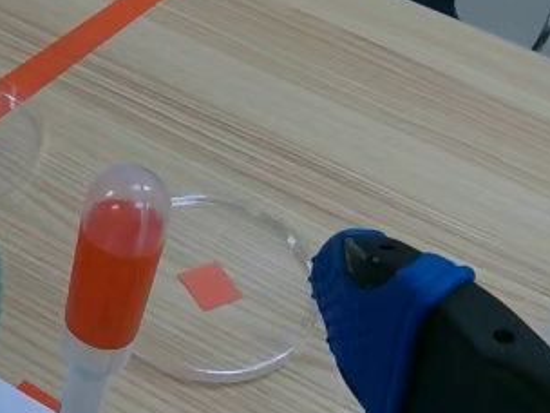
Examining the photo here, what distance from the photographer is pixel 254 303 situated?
0.948ft

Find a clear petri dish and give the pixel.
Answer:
[268, 341]

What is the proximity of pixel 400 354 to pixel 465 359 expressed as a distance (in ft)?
0.047

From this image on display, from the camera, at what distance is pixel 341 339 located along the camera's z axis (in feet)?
0.409

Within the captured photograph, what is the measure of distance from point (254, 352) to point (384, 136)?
164mm

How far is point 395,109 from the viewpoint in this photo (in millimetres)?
408

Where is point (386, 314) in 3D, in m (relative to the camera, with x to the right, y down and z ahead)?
(0.017, 0.017, 0.110)

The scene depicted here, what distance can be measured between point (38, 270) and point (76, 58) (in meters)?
0.146

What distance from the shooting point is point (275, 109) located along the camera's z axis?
384 millimetres

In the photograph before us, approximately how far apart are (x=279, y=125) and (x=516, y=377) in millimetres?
297

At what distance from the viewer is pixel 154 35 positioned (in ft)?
1.339

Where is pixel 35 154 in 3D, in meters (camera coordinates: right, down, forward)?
(-0.110, -0.024, 0.319)

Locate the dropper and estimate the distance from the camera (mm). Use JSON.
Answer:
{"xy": [113, 274], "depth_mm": 96}

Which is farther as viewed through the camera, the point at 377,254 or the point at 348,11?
the point at 348,11

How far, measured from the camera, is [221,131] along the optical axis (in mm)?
361

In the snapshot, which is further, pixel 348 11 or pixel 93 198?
pixel 348 11

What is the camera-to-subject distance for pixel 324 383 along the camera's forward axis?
271mm

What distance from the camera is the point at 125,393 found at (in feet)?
0.813
